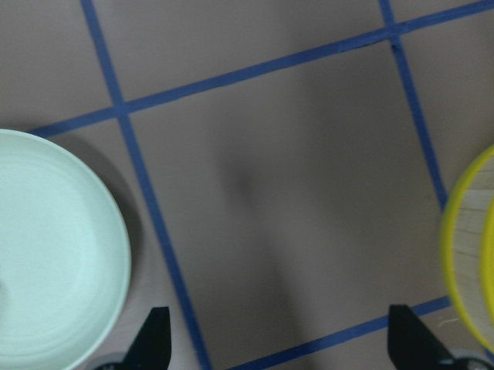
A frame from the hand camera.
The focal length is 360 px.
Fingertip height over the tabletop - 14.4 centimetres
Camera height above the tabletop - 30.4 centimetres
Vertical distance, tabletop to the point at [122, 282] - 2.1 centimetres
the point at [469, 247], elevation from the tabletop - 3.8 centimetres
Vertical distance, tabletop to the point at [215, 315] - 0.0 centimetres
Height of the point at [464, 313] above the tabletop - 1.5 centimetres
